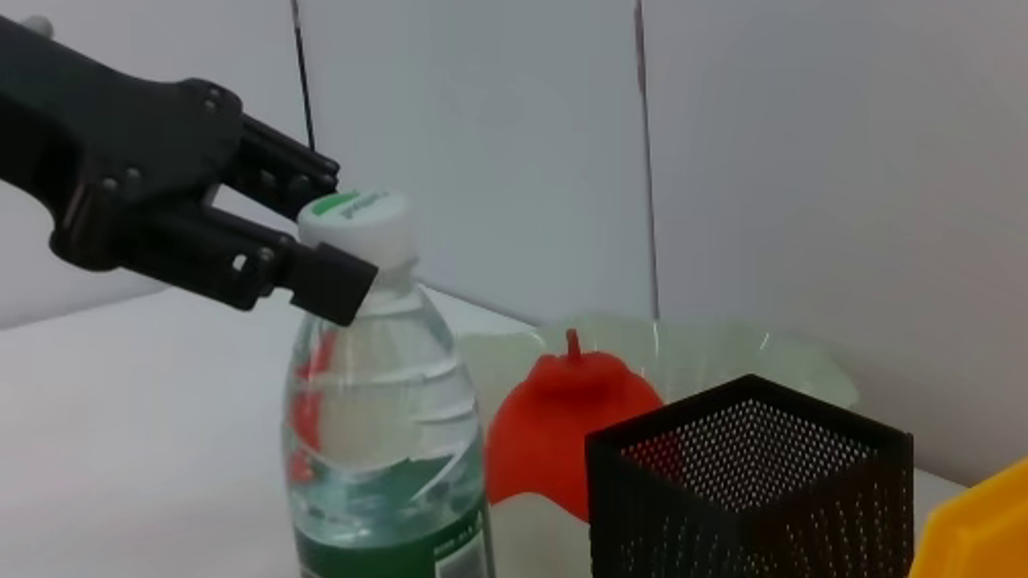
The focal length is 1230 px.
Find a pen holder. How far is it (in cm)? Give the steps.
Pixel: (806, 562)
Edges: (591, 509), (910, 509)
Span in the image = 910 − 591 = 319 px
True span ≈ 9.5 cm
Distance = focal length × true span ÷ span in the image = 1230 × 9.5 ÷ 319 = 36.6 cm
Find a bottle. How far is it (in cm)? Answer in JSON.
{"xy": [383, 427], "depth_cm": 37.3}
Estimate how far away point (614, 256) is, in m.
0.745
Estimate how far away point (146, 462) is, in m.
0.646
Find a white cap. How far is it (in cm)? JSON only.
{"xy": [356, 229], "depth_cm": 37.0}
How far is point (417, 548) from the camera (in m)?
0.375
